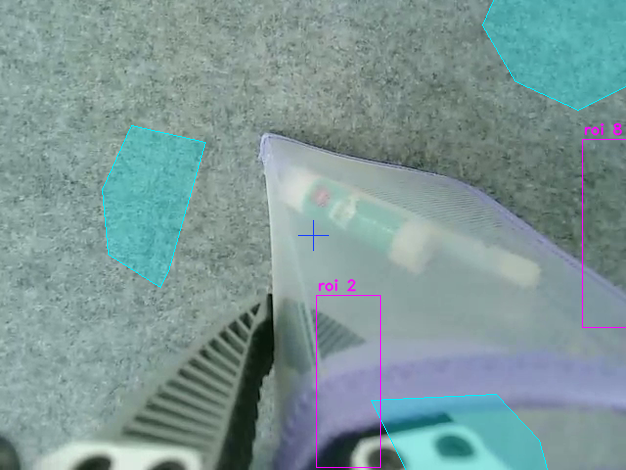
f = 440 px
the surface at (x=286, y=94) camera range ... 269 mm
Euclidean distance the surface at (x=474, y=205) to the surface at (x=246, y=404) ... 202 mm
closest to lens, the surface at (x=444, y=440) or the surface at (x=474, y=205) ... the surface at (x=444, y=440)
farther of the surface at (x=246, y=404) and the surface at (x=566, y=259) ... the surface at (x=566, y=259)
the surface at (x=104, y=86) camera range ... 257 mm
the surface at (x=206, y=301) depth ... 263 mm
